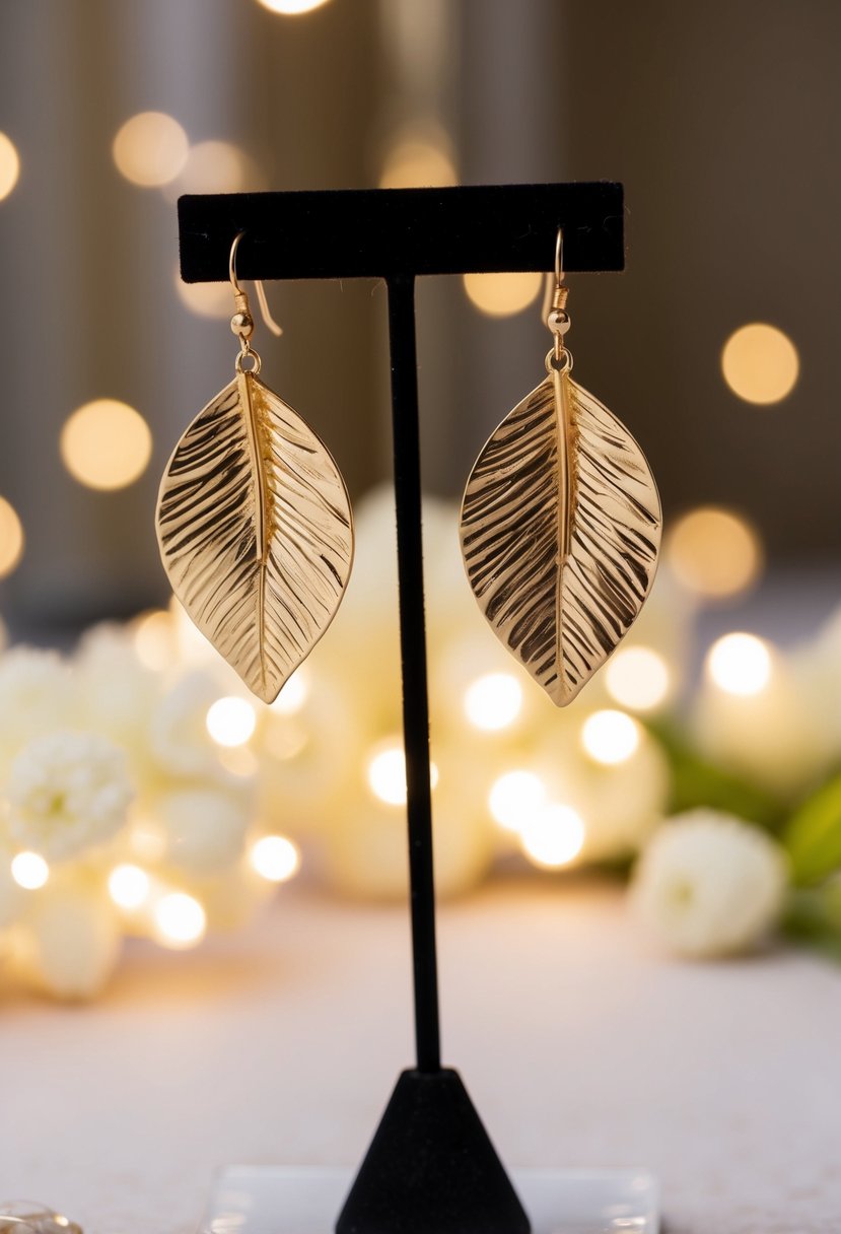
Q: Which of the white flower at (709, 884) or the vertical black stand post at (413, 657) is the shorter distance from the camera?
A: the vertical black stand post
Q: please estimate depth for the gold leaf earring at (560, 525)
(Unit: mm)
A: approx. 324mm
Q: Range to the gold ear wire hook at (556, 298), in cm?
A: approx. 32.0cm
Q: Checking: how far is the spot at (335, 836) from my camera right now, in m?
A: approx. 0.499m
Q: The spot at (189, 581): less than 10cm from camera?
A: no
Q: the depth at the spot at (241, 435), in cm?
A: approx. 32.4cm
